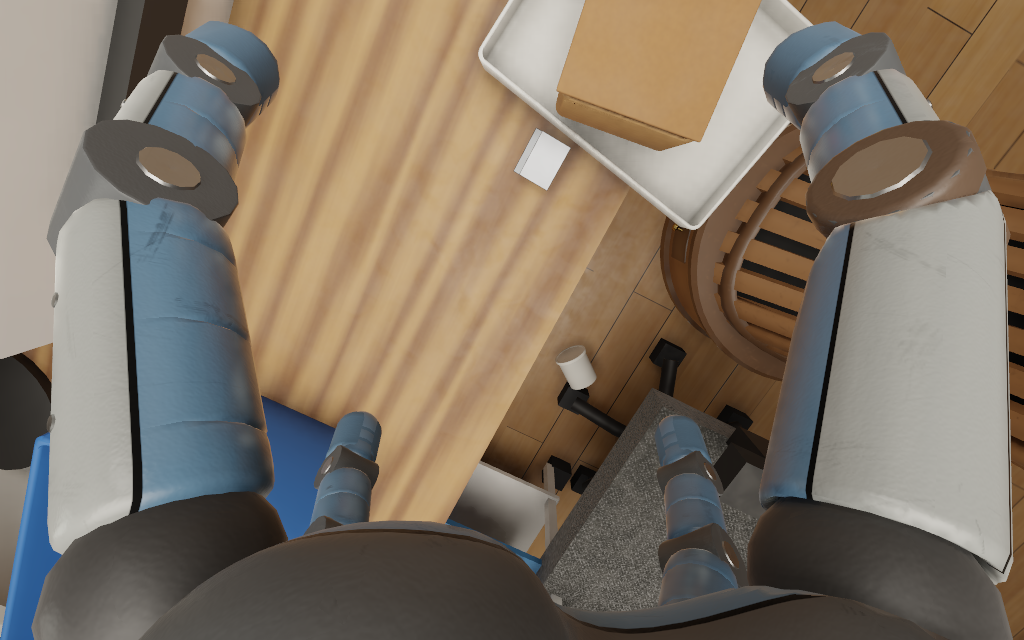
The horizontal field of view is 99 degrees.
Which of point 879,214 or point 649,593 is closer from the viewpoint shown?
point 879,214

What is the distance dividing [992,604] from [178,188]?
0.380 ft

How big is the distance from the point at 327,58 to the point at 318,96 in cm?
3.8

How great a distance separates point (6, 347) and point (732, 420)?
146.9cm

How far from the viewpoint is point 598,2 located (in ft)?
1.031

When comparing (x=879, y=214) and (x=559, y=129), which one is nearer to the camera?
(x=879, y=214)

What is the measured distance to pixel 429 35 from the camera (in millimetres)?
447

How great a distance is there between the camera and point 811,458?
5.3 centimetres

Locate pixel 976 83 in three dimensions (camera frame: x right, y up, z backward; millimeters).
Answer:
(1137, 579, -1077)

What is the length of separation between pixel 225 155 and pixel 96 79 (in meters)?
0.421

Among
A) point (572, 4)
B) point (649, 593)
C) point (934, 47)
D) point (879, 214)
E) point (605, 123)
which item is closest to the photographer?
point (879, 214)

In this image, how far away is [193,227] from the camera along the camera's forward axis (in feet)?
0.225

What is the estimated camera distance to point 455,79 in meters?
0.457

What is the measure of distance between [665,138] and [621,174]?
0.089m

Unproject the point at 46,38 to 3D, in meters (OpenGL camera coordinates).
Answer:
(-0.331, 0.200, -0.313)

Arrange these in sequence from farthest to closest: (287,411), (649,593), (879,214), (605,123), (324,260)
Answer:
(649,593) > (287,411) > (324,260) > (605,123) > (879,214)

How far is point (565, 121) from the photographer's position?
0.460 meters

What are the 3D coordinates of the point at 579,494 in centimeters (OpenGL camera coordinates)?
(22.7, -58.6, -147.8)

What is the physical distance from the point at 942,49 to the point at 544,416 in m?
1.381

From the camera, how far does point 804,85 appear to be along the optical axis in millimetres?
101

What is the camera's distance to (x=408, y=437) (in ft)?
1.916

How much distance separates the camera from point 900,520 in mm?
45

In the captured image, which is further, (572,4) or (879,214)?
(572,4)
